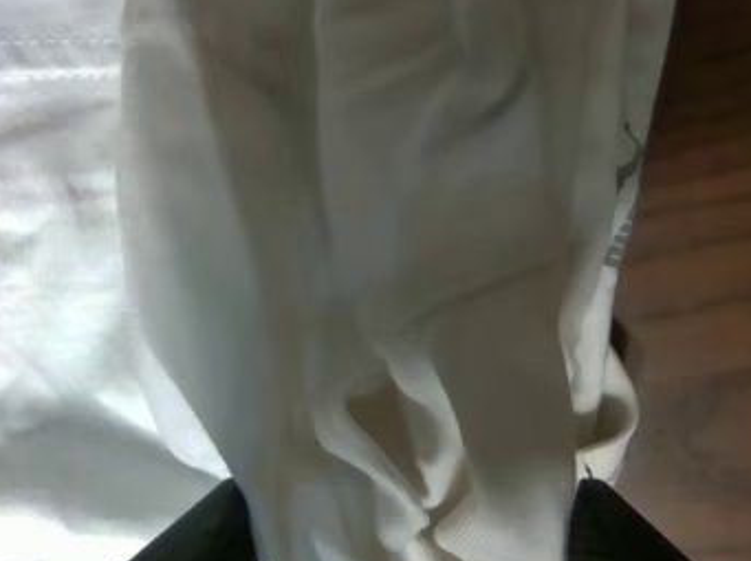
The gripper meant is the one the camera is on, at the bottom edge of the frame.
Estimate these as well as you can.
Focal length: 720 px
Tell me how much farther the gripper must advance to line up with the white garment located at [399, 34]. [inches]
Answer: Approximately 1.0 in.
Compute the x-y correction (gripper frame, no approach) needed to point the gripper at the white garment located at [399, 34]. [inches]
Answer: 0.1 in to the left, 2.4 in up.
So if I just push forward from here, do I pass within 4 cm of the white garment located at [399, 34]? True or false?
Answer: False.
